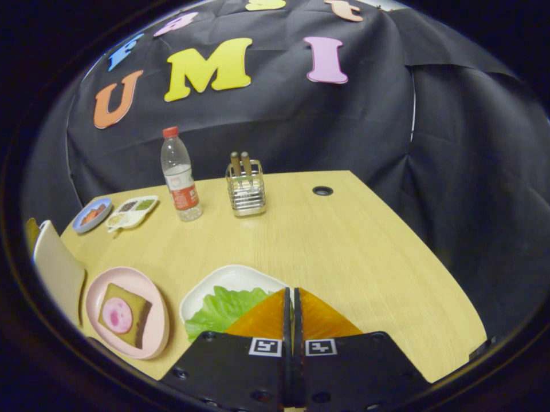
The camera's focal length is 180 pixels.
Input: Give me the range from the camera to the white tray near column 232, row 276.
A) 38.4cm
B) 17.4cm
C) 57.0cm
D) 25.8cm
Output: D)
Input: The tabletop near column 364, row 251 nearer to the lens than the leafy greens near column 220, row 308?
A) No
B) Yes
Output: A)
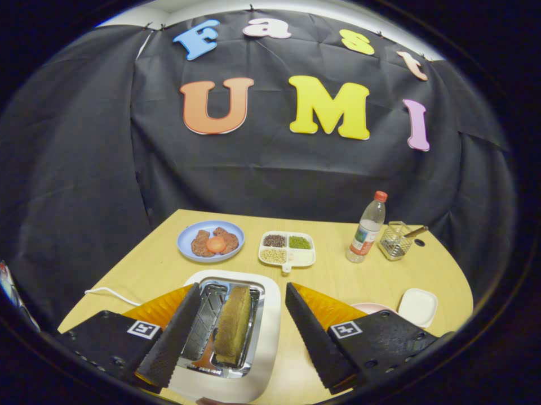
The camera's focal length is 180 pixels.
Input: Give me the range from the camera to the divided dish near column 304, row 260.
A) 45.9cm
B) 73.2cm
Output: A)
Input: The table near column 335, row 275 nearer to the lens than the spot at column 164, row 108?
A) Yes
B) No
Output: A)
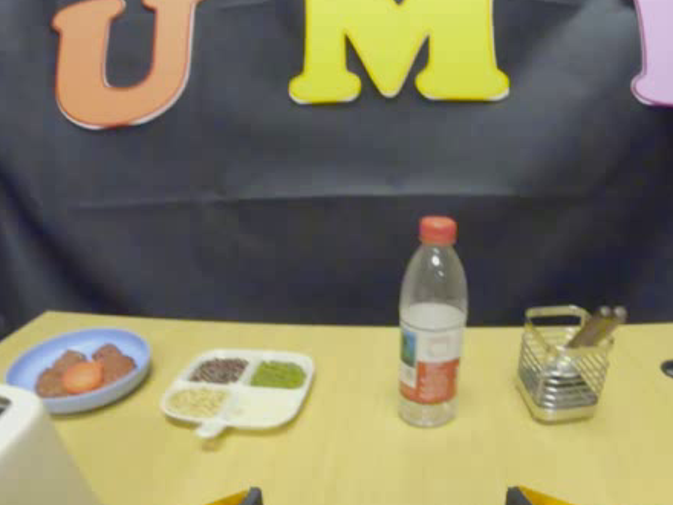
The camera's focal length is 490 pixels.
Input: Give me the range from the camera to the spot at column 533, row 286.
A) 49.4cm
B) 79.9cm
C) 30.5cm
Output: B)
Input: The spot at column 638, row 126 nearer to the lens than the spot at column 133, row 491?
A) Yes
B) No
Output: B)
